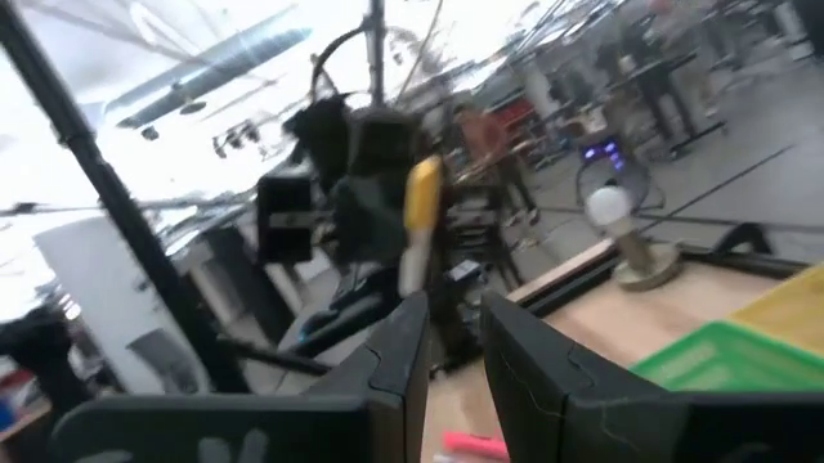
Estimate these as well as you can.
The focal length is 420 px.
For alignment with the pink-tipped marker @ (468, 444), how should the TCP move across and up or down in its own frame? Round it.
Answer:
Right by 5 centimeters; down by 34 centimeters
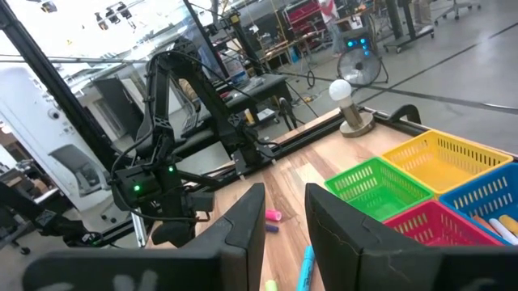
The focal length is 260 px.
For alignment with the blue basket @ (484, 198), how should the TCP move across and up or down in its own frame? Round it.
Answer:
Right by 29 centimeters; down by 13 centimeters
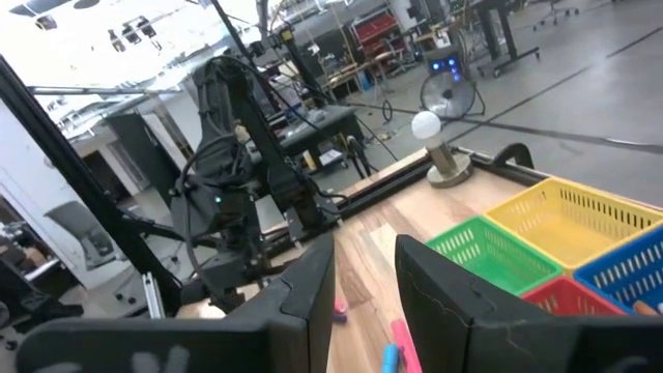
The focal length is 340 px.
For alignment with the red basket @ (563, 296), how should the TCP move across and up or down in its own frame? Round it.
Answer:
Right by 21 centimeters; down by 15 centimeters
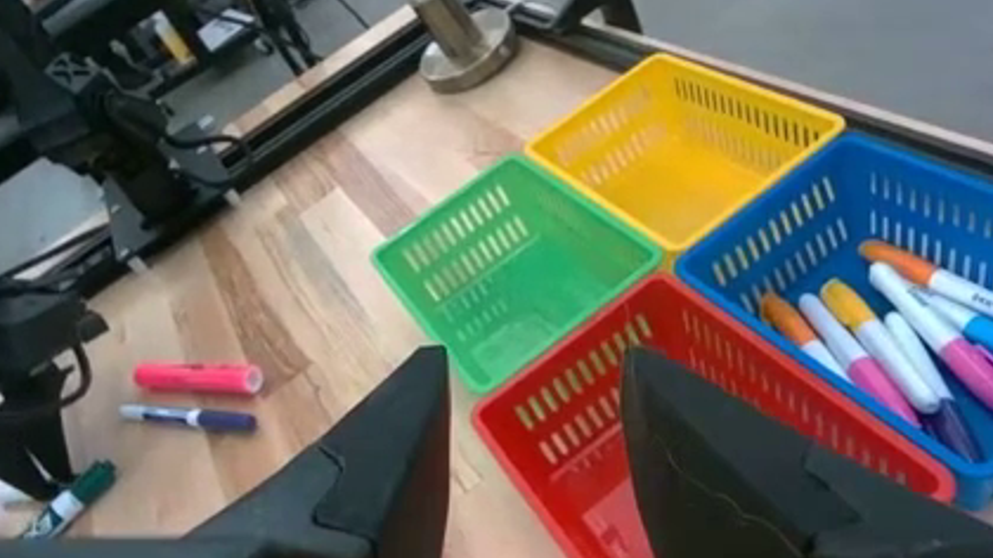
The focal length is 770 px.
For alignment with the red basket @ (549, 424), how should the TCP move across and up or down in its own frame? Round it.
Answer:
Right by 3 centimeters; down by 15 centimeters
